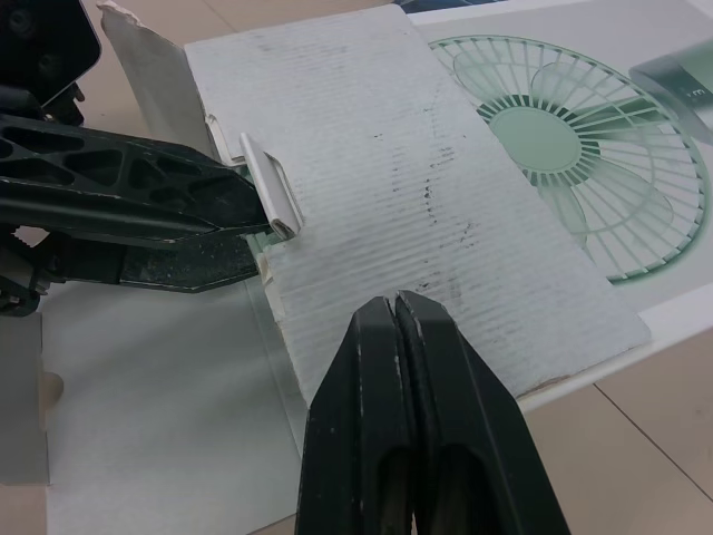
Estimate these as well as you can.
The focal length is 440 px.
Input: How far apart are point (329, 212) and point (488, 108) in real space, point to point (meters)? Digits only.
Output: 0.074
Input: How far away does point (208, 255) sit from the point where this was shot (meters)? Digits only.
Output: 0.158
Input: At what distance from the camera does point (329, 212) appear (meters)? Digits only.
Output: 0.118
